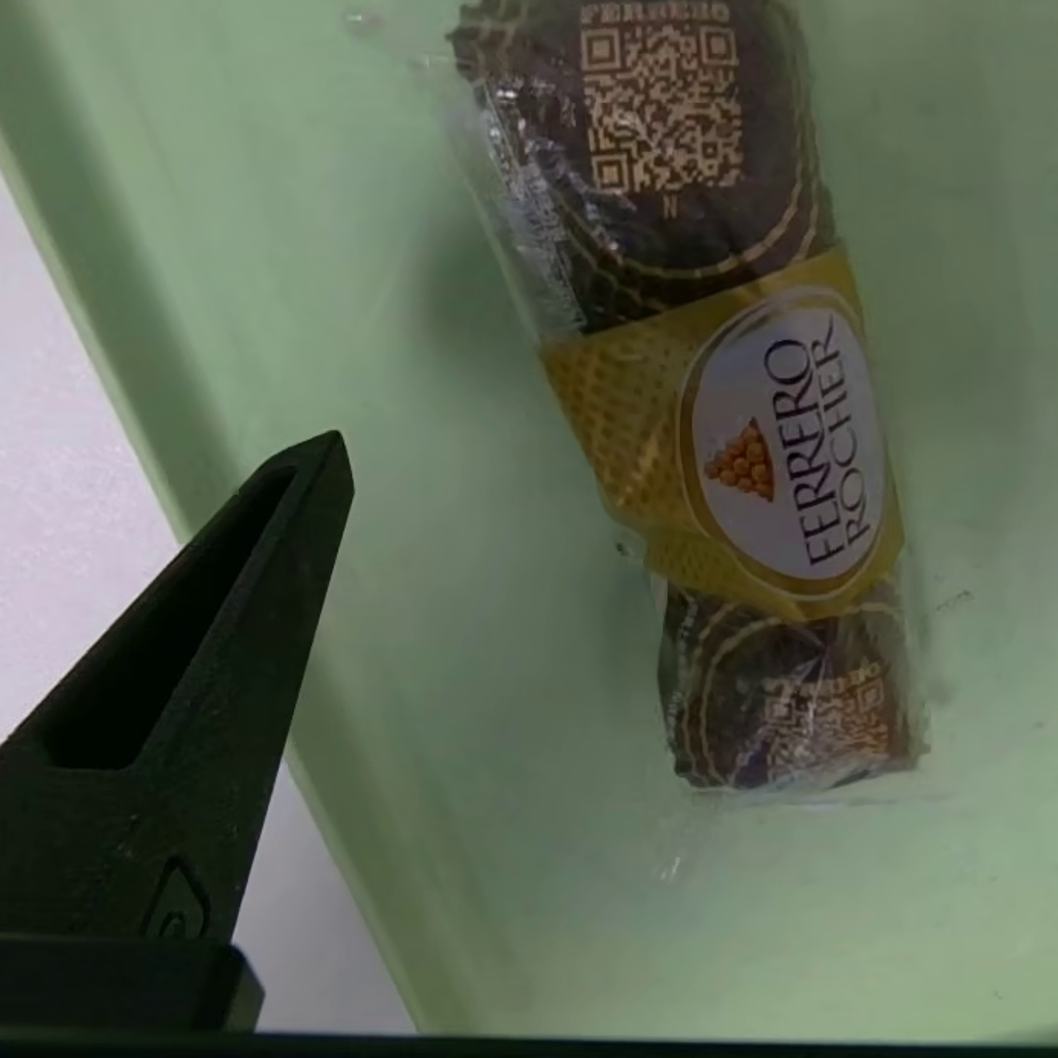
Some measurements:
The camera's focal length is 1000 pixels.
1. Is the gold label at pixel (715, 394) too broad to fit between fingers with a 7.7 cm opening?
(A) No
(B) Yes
(A) No
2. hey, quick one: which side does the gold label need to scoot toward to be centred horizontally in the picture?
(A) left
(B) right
(A) left
